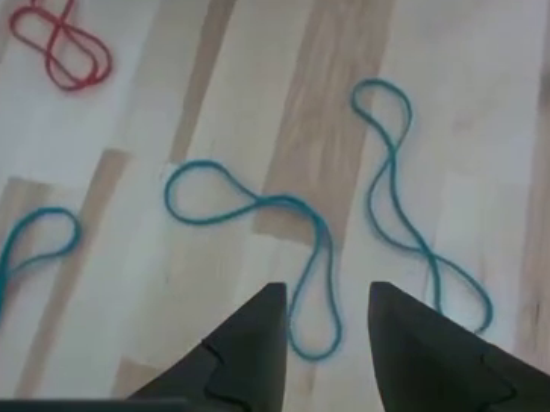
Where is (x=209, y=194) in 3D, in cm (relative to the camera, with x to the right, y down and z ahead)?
(-3.3, -0.6, 25.3)

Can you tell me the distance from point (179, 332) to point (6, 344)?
0.08m

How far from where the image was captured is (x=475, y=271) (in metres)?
0.24

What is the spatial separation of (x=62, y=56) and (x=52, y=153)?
0.06 metres

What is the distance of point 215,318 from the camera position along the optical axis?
23.5cm

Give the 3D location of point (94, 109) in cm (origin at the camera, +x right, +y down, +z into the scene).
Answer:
(-9.7, -5.2, 26.9)

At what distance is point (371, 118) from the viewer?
0.869 feet

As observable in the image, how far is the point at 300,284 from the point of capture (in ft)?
0.78

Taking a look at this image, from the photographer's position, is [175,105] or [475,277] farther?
[175,105]

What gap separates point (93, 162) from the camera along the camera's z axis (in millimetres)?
260

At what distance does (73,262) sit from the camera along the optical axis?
24.4 cm

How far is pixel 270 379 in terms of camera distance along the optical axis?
0.07m

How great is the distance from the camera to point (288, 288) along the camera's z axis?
0.24 meters

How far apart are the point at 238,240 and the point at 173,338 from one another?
56 millimetres

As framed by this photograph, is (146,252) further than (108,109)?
No

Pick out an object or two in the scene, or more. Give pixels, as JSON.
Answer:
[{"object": "teal band", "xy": [278, 200]}]

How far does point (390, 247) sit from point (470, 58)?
0.394ft

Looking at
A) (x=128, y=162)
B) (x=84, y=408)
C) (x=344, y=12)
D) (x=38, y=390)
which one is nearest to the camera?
(x=84, y=408)
